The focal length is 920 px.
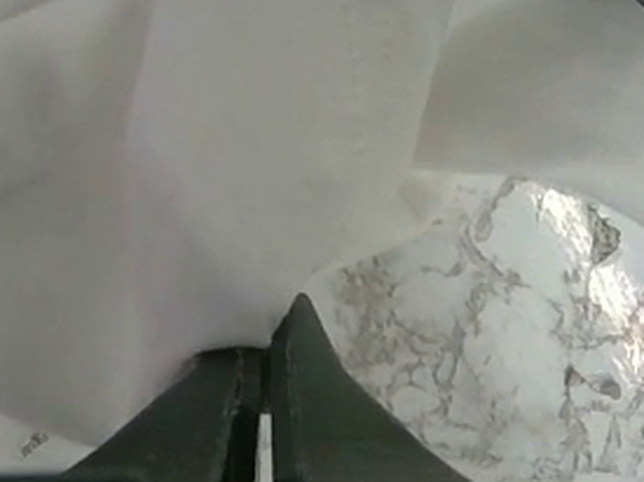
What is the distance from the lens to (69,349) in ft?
0.538

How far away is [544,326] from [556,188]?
28 millimetres

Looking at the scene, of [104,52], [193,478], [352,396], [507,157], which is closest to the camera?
[193,478]

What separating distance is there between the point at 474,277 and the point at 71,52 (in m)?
0.087

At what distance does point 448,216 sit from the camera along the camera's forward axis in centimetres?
17.8

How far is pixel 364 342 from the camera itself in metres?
0.181

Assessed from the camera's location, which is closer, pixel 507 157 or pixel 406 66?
pixel 406 66

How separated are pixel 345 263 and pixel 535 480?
0.205 ft

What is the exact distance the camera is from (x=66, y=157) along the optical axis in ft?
0.516

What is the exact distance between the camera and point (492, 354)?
7.29 inches

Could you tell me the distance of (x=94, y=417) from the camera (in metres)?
0.168

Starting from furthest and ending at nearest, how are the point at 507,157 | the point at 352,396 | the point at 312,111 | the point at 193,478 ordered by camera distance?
the point at 507,157 > the point at 312,111 > the point at 352,396 > the point at 193,478

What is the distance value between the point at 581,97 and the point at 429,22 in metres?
0.045

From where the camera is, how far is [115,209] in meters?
0.163

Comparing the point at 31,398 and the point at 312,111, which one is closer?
the point at 312,111

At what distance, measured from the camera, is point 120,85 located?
0.155 meters

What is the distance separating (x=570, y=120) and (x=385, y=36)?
52 millimetres

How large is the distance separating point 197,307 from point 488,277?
0.073 meters

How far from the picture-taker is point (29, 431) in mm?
174

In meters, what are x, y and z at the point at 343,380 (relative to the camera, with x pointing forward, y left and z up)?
(0.109, -0.002, -0.016)

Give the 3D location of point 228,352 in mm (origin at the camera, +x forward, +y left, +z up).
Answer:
(118, 12, -14)

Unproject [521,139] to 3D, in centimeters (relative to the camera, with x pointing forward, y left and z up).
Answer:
(17.1, -3.7, 1.9)

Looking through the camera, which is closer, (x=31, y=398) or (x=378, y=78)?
(x=378, y=78)
